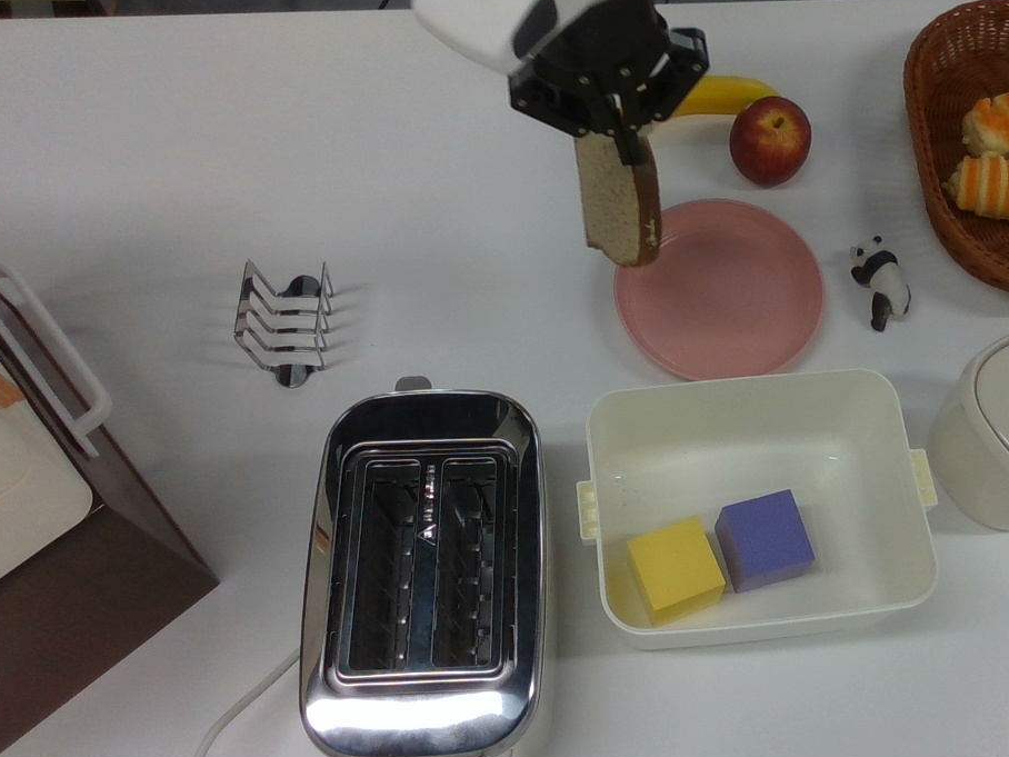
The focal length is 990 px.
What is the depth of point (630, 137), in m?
0.663
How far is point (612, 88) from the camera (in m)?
0.617
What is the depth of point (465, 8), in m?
0.489
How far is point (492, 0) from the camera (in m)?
0.484
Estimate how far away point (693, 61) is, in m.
0.603
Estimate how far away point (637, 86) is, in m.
0.609
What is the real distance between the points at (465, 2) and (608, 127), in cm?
17.4
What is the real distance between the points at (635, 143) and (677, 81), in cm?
6.6
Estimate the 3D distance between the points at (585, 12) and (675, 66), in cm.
9.9
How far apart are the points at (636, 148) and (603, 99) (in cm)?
5.8
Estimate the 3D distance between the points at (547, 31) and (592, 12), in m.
0.037
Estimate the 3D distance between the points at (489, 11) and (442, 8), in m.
0.027
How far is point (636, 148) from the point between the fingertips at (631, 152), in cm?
2.3
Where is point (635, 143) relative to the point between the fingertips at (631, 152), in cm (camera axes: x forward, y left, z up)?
-2.6, -0.3, 0.0
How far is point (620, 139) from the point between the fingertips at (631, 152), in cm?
3.3
